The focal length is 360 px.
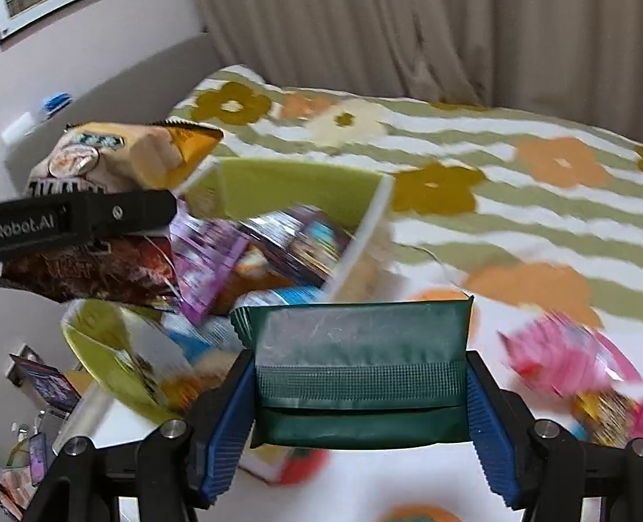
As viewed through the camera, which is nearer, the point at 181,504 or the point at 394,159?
the point at 181,504

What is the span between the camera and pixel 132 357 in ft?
0.850

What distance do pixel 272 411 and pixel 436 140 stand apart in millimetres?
1033

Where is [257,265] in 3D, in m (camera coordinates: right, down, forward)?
(-0.072, 0.005, 0.394)

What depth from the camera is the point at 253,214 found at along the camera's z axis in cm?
48.6

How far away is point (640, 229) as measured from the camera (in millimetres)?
575

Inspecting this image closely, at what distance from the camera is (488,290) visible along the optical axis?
59.0cm

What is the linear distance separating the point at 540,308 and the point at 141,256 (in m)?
0.607

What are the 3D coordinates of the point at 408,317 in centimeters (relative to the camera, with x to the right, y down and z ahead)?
(2.7, 1.7, 10.8)

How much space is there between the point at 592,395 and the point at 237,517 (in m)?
0.328

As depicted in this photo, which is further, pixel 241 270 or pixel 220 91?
pixel 220 91

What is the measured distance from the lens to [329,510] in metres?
0.254

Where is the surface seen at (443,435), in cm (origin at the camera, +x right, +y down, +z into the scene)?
(3.6, 5.3, 9.5)

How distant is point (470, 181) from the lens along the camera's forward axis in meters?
0.804

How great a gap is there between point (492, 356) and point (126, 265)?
327mm

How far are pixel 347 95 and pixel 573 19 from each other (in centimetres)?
91.8

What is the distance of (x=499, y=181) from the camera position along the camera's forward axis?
78.6 centimetres

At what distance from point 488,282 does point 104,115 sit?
4.412 ft

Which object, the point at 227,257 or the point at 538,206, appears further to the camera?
the point at 538,206

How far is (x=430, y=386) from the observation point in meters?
0.098

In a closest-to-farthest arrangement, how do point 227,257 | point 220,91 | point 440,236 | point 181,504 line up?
point 181,504 < point 227,257 < point 440,236 < point 220,91

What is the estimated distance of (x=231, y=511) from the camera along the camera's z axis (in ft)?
0.867

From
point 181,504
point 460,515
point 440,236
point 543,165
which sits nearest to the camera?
point 181,504
